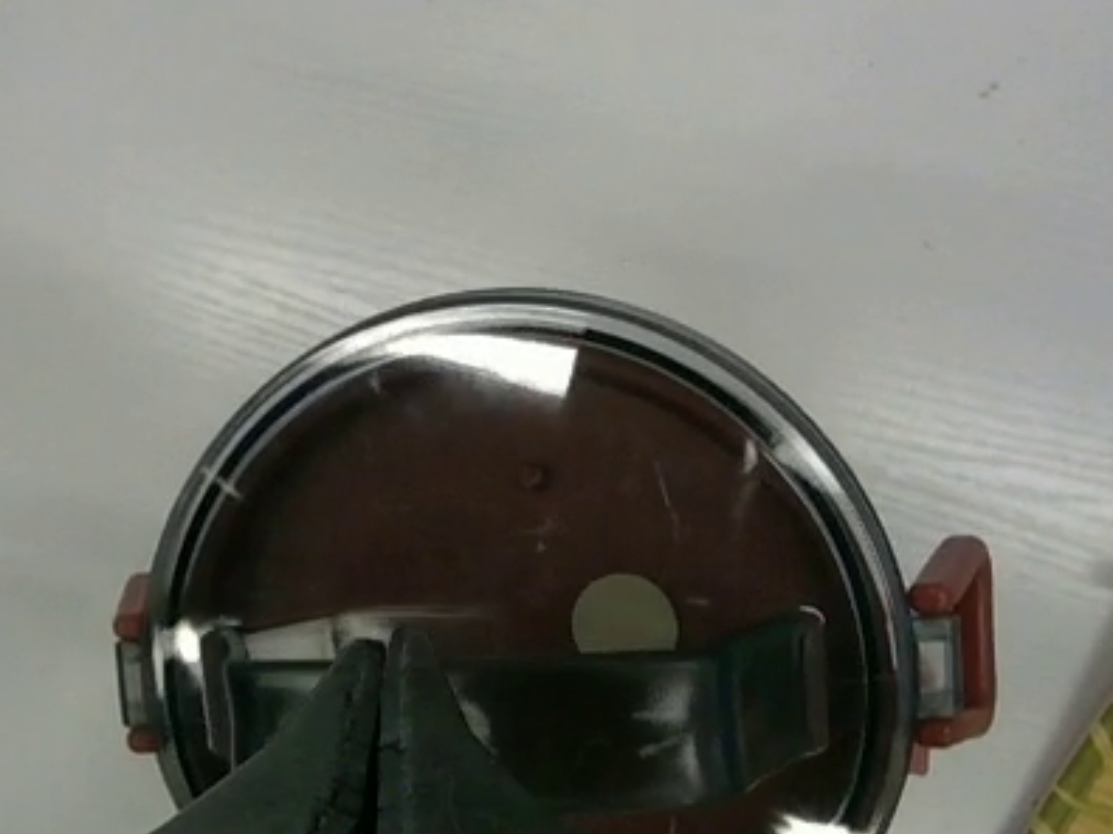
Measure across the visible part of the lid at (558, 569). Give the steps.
Actual size ≈ 14.0 cm
Edges: (173, 517), (907, 618)
Apparent size = √((907 - 173)² + (618 - 517)²) = 741 px
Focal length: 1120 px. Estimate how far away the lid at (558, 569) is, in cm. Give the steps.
Distance = focal length · actual size / apparent size = 1120 · 14.0 / 741 = 21.2 cm
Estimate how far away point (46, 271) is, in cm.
41.5
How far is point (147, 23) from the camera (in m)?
0.399
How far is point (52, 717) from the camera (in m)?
0.426
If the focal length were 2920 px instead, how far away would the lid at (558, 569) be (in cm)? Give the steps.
Distance = focal length · actual size / apparent size = 2920 · 14.0 / 741 = 55.2 cm
